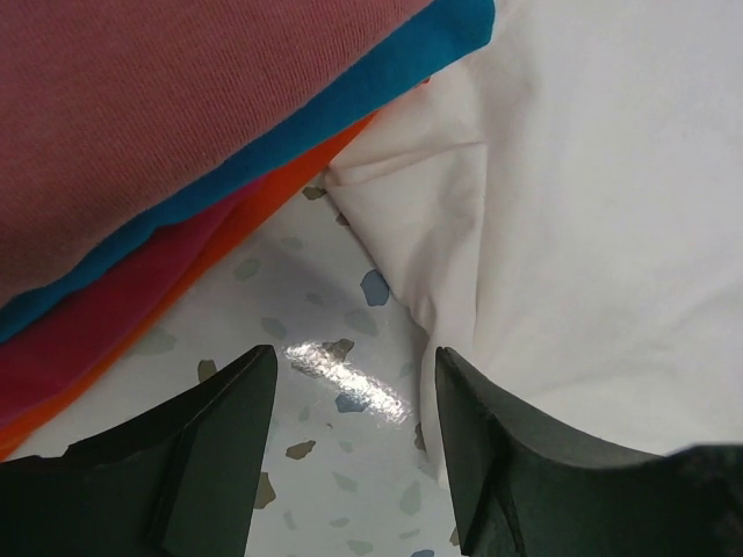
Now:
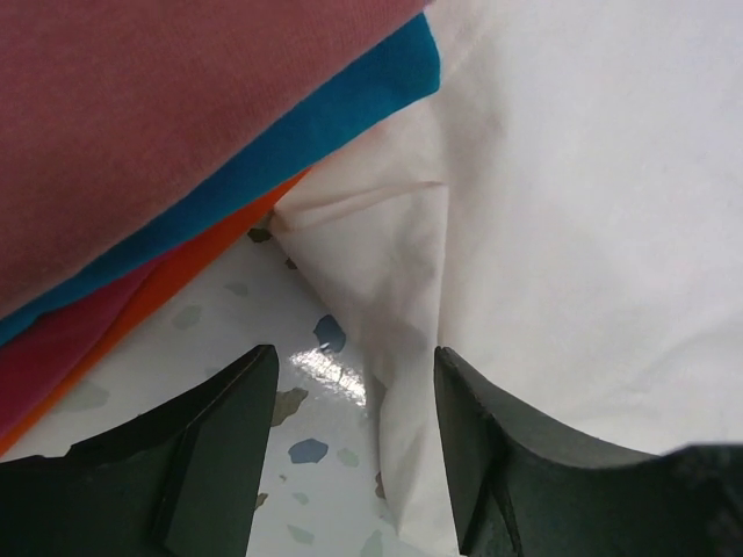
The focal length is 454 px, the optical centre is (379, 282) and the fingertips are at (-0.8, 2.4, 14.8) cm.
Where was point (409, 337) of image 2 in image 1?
[450, 285]
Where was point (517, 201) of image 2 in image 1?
[548, 161]
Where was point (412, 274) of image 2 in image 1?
[454, 226]
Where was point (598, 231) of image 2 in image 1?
[621, 193]
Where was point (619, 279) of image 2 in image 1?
[641, 239]
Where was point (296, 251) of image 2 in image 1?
[347, 206]
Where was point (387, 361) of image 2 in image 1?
[429, 309]
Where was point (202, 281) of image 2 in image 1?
[261, 235]
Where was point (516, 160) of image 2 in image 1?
[547, 123]
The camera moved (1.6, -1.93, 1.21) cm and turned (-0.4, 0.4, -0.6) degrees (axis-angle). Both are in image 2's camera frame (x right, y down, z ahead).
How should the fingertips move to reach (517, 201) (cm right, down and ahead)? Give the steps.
In image 1: (548, 161)
Lens distortion: small
Corrected for the turn = (548, 161) rotated by (0.4, -0.4, 0.6) degrees = (546, 160)
Shift in y = 160 - 201 = -41 px
Pixels from centre = 160 - 282 = -122 px
Depth = (focal length × move down - pixels from centre × move ahead) / shift = (454 × (-1.93) - (-122) × 1.21) / (-41) = (-876.22 - (-147.62)) / (-41) = -728.6 / (-41) = 17.8 cm
Right of the camera = (x - centre x) × depth / focal length = (517 - 379) × 17.8 / 454 = 5.4 cm
Down from the camera = (y - centre y) × depth / focal length = (201 - 282) × 17.8 / 454 = -3.2 cm
Offset = (right, down, depth) - fingertips = (5.4, -3.2, 17.8) - (-0.8, 2.4, 14.8) = (6.2, -5.6, 3.0) cm
Is that point where the fingertips would close? no
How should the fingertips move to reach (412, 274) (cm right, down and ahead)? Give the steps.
In image 1: (454, 226)
Lens distortion: small
Corrected for the turn = (454, 226) rotated by (0.4, -0.4, 0.6) degrees = (451, 224)
Shift in y = 224 - 274 = -50 px
Pixels from centre = 224 - 282 = -58 px
Depth = (focal length × move down - pixels from centre × move ahead) / shift = (454 × (-1.93) - (-58) × 1.21) / (-50) = (-876.22 - (-70.18)) / (-50) = -806.04 / (-50) = 16.1 cm
Right of the camera = (x - centre x) × depth / focal length = (412 - 379) × 16.1 / 454 = 1.2 cm
Down from the camera = (y - centre y) × depth / focal length = (274 - 282) × 16.1 / 454 = -0.3 cm
Offset = (right, down, depth) - fingertips = (1.2, -0.3, 16.1) - (-0.8, 2.4, 14.8) = (2.0, -2.7, 1.3) cm
Is that point where the fingertips would close? no
